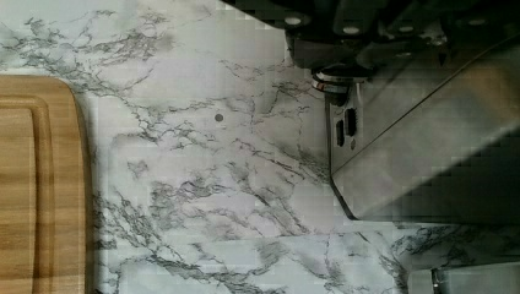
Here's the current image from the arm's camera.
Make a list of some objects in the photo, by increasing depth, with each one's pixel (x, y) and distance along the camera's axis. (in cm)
- gray metal box: [434, 141], 14.9 cm
- wooden cutting board: [45, 229], 20.9 cm

